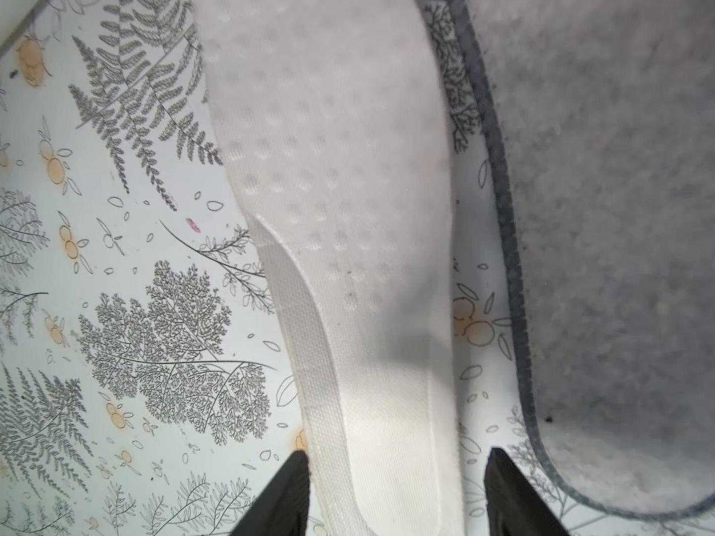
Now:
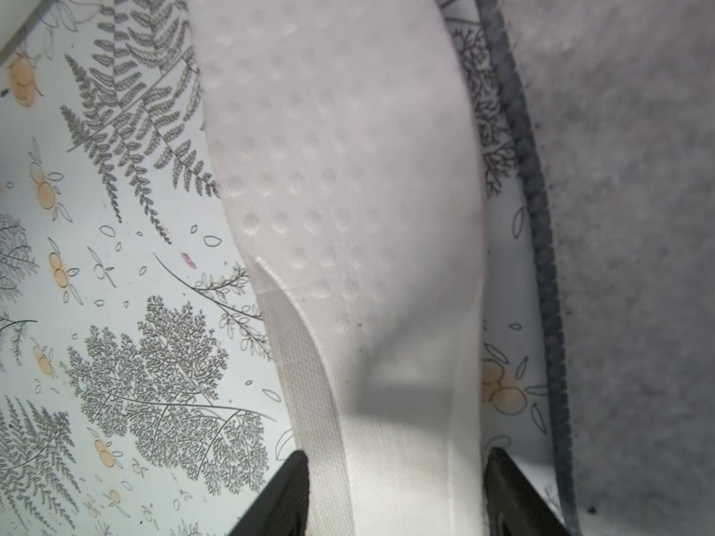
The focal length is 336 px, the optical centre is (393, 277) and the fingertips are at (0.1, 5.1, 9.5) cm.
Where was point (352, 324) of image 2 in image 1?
[342, 272]
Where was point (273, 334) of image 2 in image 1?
[274, 285]
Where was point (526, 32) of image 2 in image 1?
[482, 5]
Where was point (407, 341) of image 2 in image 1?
[391, 284]
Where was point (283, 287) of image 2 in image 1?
[281, 241]
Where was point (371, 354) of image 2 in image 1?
[359, 299]
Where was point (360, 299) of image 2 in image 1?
[349, 248]
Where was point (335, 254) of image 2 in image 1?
[326, 209]
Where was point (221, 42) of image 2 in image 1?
[221, 19]
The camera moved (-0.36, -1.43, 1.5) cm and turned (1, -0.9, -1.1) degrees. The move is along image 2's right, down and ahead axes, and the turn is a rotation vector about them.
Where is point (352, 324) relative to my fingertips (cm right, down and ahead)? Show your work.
Same point in image 1: (342, 272)
Lens distortion: small
Without the rotation = (342, 272) rotated by (-1, 0.9, 1.1) degrees = (347, 277)
Shift in y = 277 - 324 = -47 px
Pixels from centre = 277 - 277 = 0 px
Depth = (focal length * move down - pixels from centre * move ahead) / shift = (336 * (-1.43) - 0 * 1.5) / (-47) = (-480.48 - 0) / (-47) = -480.48 / (-47) = 10.2 cm
Right of the camera = (x - centre x) * depth / focal length = (352 - 393) * 10.2 / 336 = -1.2 cm
Down from the camera = (y - centre y) * depth / focal length = (324 - 277) * 10.2 / 336 = 1.4 cm
From the fingertips = (right, down, depth) - fingertips = (-1.2, 1.4, 10.2) - (0.1, 5.1, 9.5) = (-1.3, -3.7, 0.7) cm
Between the fingers? no
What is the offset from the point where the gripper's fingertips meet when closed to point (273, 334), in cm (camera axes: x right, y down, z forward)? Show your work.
Same point in image 1: (274, 285)
Lens distortion: small
Without the rotation = (274, 285) rotated by (-1, 0.9, 1.1) degrees = (280, 289)
Shift in y = 289 - 334 = -45 px
Pixels from centre = 289 - 277 = 12 px
Depth = (focal length * move down - pixels from centre * move ahead) / shift = (336 * (-1.43) - 12 * 1.5) / (-45) = (-480.48 - 18) / (-45) = -498.48 / (-45) = 11.1 cm
Right of the camera = (x - centre x) * depth / focal length = (273 - 393) * 11.1 / 336 = -4.0 cm
Down from the camera = (y - centre y) * depth / focal length = (334 - 277) * 11.1 / 336 = 1.9 cm
From the fingertips = (right, down, depth) - fingertips = (-4.0, 1.9, 11.1) - (0.1, 5.1, 9.5) = (-4.1, -3.2, 1.6) cm
Between the fingers? no
